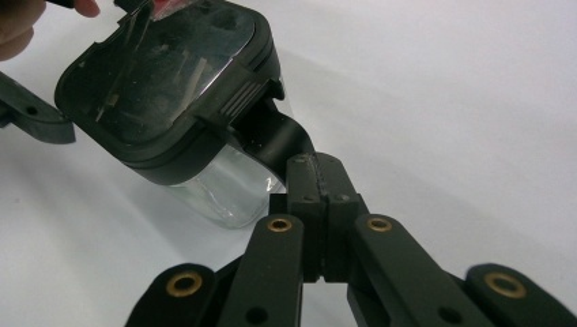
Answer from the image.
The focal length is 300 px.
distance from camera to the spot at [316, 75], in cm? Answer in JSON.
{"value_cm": 21.2}
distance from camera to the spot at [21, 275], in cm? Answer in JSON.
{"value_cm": 19.2}
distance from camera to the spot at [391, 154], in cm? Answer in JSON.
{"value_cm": 16.9}
